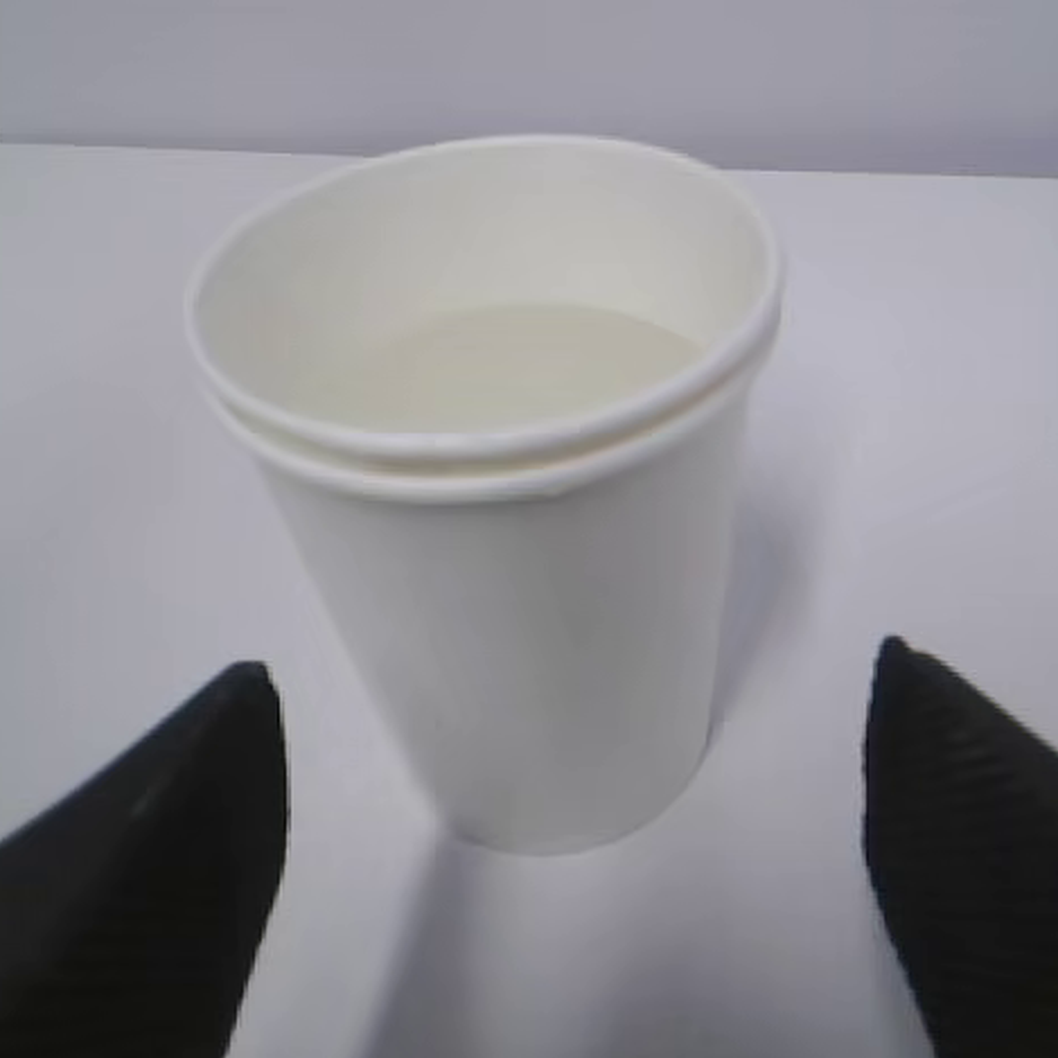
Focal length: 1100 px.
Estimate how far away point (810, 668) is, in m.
0.202
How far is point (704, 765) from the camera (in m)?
0.188
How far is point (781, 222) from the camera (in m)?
0.329
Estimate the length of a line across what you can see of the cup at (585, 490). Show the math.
Physical span ≈ 10.1 cm
Opposite edges: (401, 154), (710, 718)
Apparent span = sqrt((710 - 401)^2 + (718 - 154)^2) = 643 px
